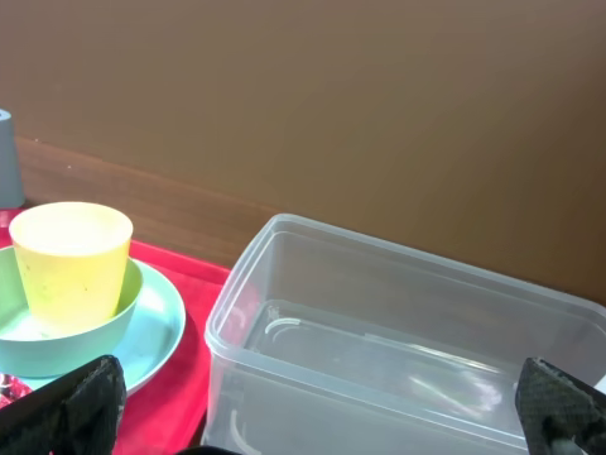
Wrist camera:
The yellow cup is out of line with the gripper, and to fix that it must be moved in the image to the right.
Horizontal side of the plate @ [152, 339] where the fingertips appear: right
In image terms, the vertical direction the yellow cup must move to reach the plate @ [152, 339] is down.
